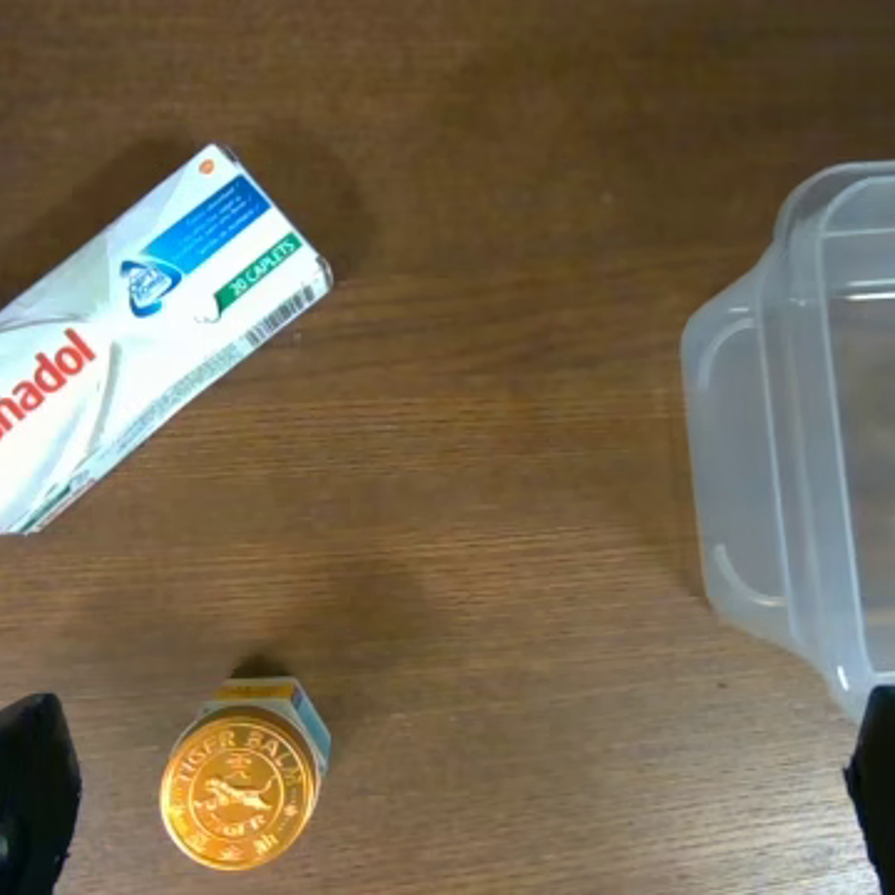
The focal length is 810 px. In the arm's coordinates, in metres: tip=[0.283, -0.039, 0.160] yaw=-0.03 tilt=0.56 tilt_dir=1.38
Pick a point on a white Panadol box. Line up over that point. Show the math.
White Panadol box: pixel (48, 396)
Going straight down, the gripper lands at: (414, 602)
Gap right in the image ≈ -0.106 m
Gap up in the image ≈ 0.060 m
Image right, in the arm's axes = (cos(yaw), sin(yaw)) = (cos(-0.03), sin(-0.03)) = (1.000, -0.030)
Image up, in the arm's axes = (-sin(yaw), cos(yaw)) = (0.030, 1.000)
Move = gap right × image right + gap up × image up = -0.106 × (1.000, -0.030) + 0.060 × (0.030, 1.000) = (-0.104, 0.063) m
New position = tip + move = (0.283, -0.039) + (-0.104, 0.063) = (0.179, 0.024) m
Distance to move = √((-0.104)² + 0.063²) = 0.122 m
Lined up already (within 0.02 m)? 0.122 ≥ 0.02, so no
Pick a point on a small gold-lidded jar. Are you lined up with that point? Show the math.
Small gold-lidded jar: pixel (247, 769)
Going straight down, the gripper lands at: (414, 602)
Gap right in the image ≈ -0.044 m
Gap up in the image ≈ -0.037 m
Image right, in the arm's axes = (cos(yaw), sin(yaw)) = (cos(-0.03), sin(-0.03)) = (1.000, -0.030)
Image up, in the arm's axes = (-sin(yaw), cos(yaw)) = (0.030, 1.000)
Move = gap right × image right + gap up × image up = -0.044 × (1.000, -0.030) + (-0.037) × (0.030, 1.000) = (-0.045, -0.036) m
New position = tip + move = (0.283, -0.039) + (-0.045, -0.036) = (0.238, -0.075) m
Distance to move = √((-0.045)² + (-0.036)²) = 0.058 m
Lined up (within 0.02 m)? 0.058 ≥ 0.02, so no
